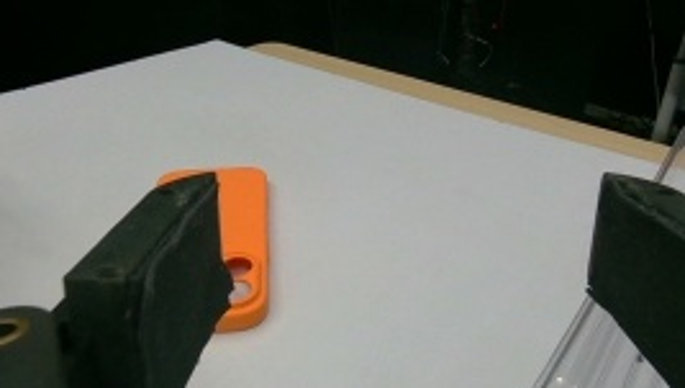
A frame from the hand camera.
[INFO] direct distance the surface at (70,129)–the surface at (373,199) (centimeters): 27.8
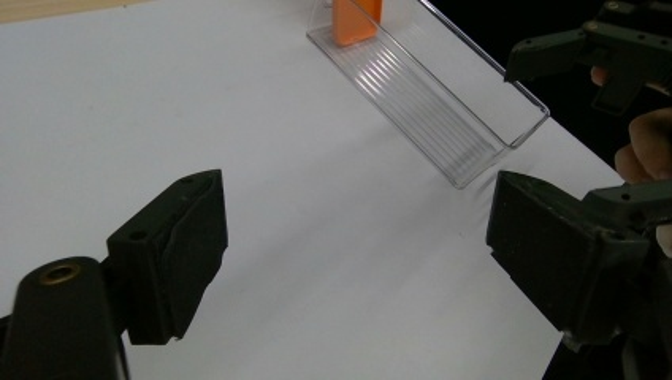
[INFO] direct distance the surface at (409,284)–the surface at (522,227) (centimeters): 20.5
